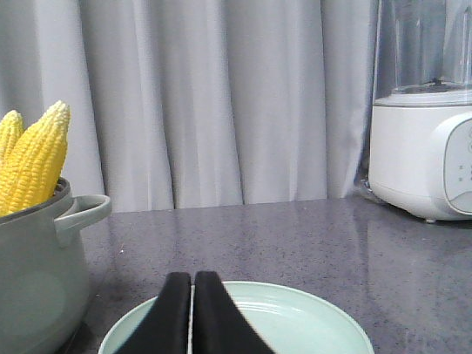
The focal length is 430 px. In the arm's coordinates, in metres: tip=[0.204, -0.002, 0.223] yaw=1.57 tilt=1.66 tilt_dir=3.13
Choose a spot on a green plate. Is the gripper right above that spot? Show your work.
Green plate: pixel (298, 341)
Going straight down, the gripper lands: below the picture
Gap right in the picture ≈ 0.082 m
Gap up in the picture ≈ 0.197 m
Picture right, in the arm's axes = (cos(yaw), sin(yaw)) = (cos(1.57), sin(1.57)) = (0.001, 1.000)
Picture up, in the arm's axes = (-sin(yaw), cos(yaw)) = (-1.000, 0.001)
Move = gap right * picture right + gap up * picture up = 0.082 * (0.001, 1.000) + 0.197 * (-1.000, 0.001) = (-0.197, 0.082) m
Target = tip + move = (0.204, -0.002) + (-0.197, 0.082) = (0.007, 0.080) m
Length of the move = sqrt((-0.197)^2 + 0.082^2) = 0.213 m
Lined up (within 0.02 m)? 0.213 >= 0.02, so no
